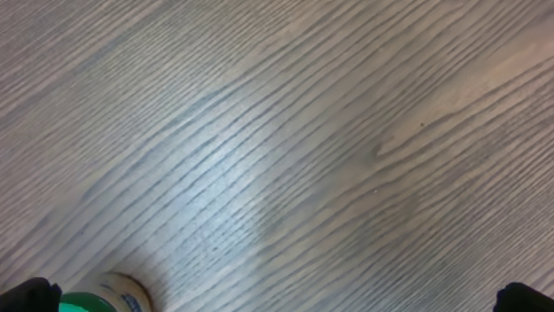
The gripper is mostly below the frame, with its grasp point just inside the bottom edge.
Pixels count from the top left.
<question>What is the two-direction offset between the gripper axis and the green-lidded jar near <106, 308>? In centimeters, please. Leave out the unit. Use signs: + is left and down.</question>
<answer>(+11.7, +13.9)</answer>
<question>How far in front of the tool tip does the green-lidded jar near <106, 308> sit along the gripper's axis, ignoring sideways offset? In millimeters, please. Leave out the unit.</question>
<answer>135</answer>
